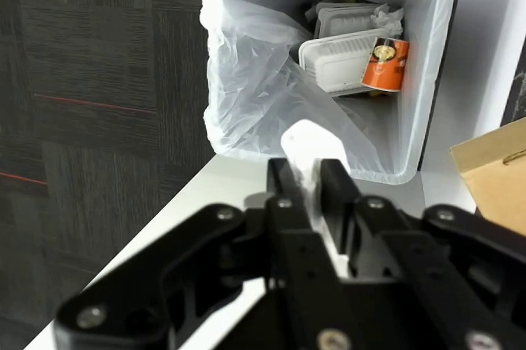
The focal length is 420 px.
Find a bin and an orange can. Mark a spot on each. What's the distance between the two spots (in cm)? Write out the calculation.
Bin: pixel (444, 24), depth ~ 61.7 cm
Orange can: pixel (384, 65), depth ~ 94.5 cm
Gap in the image plane ~ 3.3 cm
Depth gap = 94.5 - 61.7 = 32.8 cm
Distance = sqrt(gap in the image plane**2 + depth gap**2) = sqrt(3.3**2 + 32.8**2) = 33.0 cm
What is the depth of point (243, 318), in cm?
8.6
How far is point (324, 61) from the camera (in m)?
1.024
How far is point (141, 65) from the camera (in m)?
1.706
